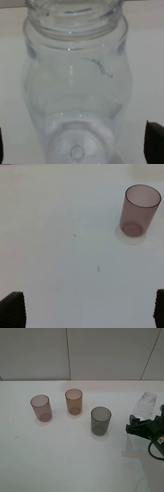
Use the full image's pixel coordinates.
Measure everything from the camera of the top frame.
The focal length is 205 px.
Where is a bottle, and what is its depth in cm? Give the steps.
Position in the image: (75, 96)
Opposite edges: (23, 82), (132, 82)
Size in the image = 132 - 23 = 109 px
True size ≈ 13.4 cm
Distance from the camera = focal length × true size / size in the image = 205 × 13.4 / 109 = 25.2 cm
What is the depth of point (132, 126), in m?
0.208
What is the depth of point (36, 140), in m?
0.205
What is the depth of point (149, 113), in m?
0.218
